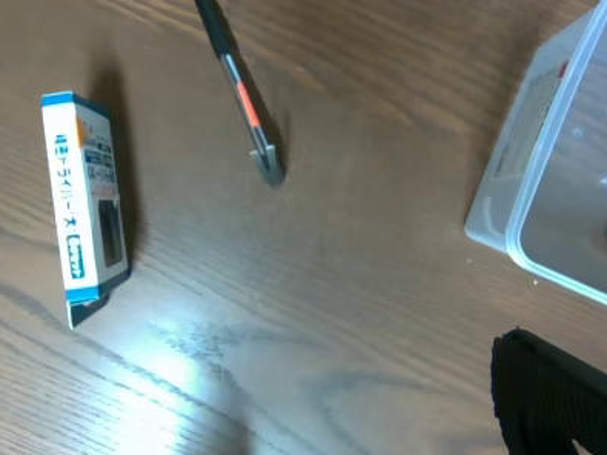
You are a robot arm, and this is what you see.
Starting from the centre of the picture, which direction leads away from the container at pixel column 575, row 163, left or right?
Answer:
Left
In a list sorted by decreasing x-coordinate, would an object exactly at the image centre come before or after the container at pixel column 575, row 163?
Answer:
After
